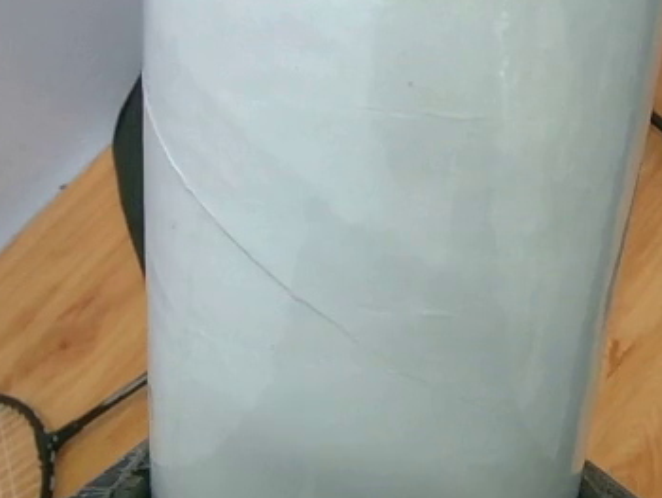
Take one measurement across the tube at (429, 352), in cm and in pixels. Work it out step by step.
Physical size ≈ 5.6 cm
Endpoints: (150, 352), (596, 352)
Apparent size = 596 - 150 = 446 px
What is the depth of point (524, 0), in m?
0.08
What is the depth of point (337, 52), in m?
0.08
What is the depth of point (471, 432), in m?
0.09
